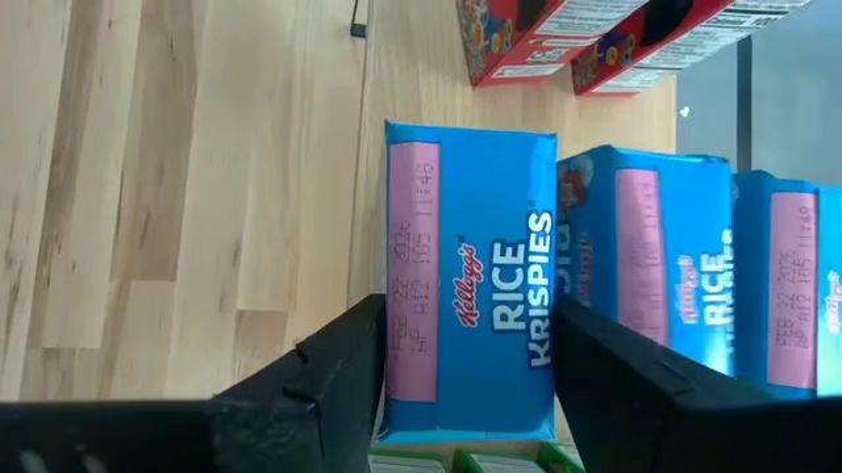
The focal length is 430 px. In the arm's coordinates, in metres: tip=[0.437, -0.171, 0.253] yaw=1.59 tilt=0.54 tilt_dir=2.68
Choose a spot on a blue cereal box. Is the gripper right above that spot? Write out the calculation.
Blue cereal box: at (470, 284)
Spot straight below the gripper: (471, 309)
Gap right in the image: about -0.007 m
Gap up in the image: about 0.006 m
Image right, in the arm's axes = (cos(yaw), sin(yaw)) = (cos(1.59), sin(1.59)) = (-0.019, 1.000)
Image up, in the arm's axes = (-sin(yaw), cos(yaw)) = (-1.000, -0.019)
Move = gap right * image right + gap up * image up = -0.007 * (-0.019, 1.000) + 0.006 * (-1.000, -0.019) = (-0.006, -0.007) m
Goal = tip + move = (0.437, -0.171) + (-0.006, -0.007) = (0.431, -0.178) m
Distance to move = sqrt((-0.006)^2 + (-0.007)^2) = 0.009 m
Lined up (within 0.02 m)? 0.009 < 0.02, so yes
